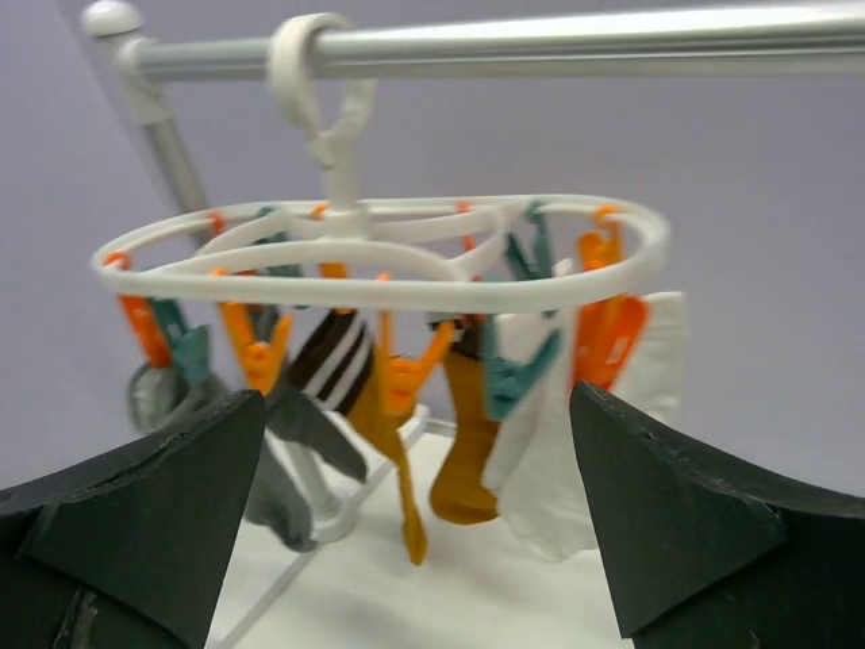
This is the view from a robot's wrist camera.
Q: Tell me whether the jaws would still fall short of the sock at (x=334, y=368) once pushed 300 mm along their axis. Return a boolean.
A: False
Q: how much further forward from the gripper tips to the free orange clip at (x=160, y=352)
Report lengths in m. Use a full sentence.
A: The approach depth from the fingertips to the free orange clip at (x=160, y=352) is about 0.111 m.
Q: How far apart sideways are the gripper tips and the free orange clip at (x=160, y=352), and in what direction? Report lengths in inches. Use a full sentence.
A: The lateral shift required before the jaws line up with the free orange clip at (x=160, y=352) is 6.2 in left.
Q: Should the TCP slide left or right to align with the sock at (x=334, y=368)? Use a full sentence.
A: To reach the sock at (x=334, y=368), the hand has to go left.
